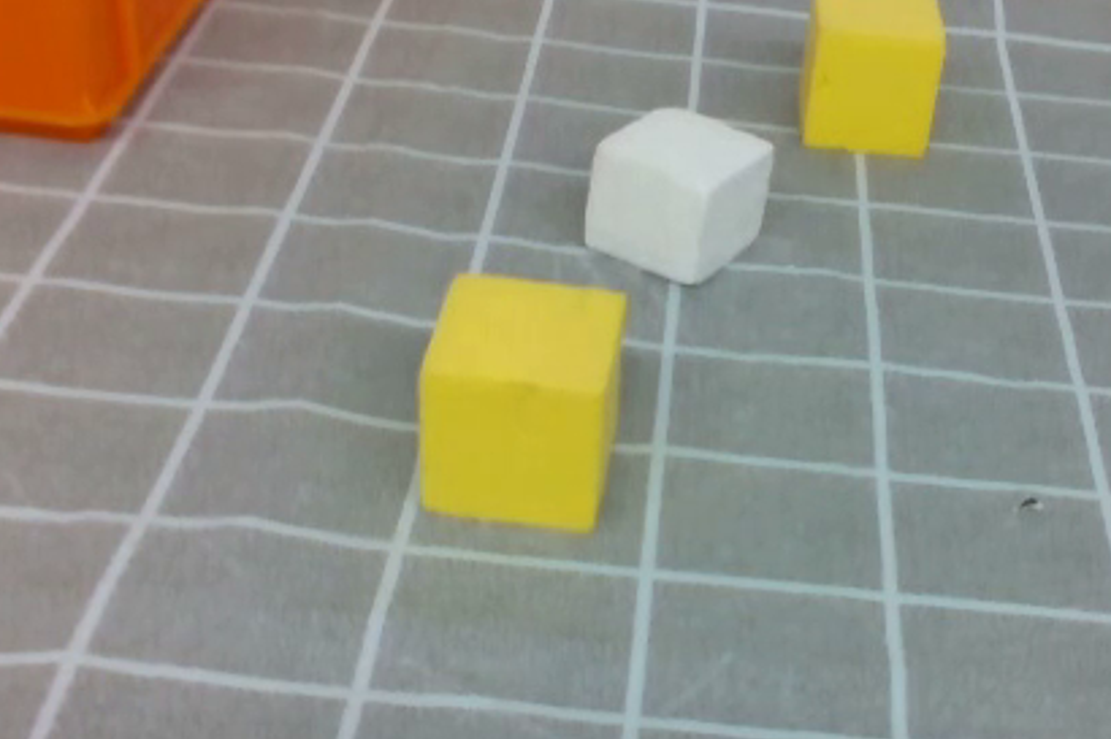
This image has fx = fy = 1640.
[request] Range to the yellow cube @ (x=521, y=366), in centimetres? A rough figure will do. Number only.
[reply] 32
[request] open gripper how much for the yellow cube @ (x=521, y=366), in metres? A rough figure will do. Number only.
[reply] 0.04
